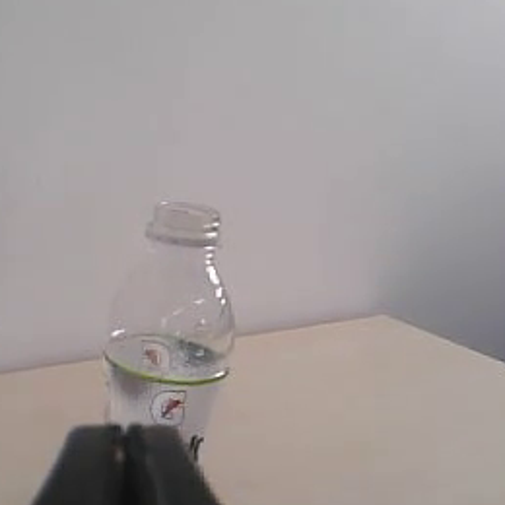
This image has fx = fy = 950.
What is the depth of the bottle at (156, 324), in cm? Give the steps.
True size ≈ 6.9 cm
Edge pixels: (112, 316), (234, 338)
Apparent size = √((234 − 112)² + (338 − 316)²) = 124 px
Depth = focal length × true size ÷ apparent size = 950 × 6.9 ÷ 124 = 52.9 cm
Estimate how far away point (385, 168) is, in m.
1.020
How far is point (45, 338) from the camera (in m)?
0.835
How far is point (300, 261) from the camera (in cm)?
99.1
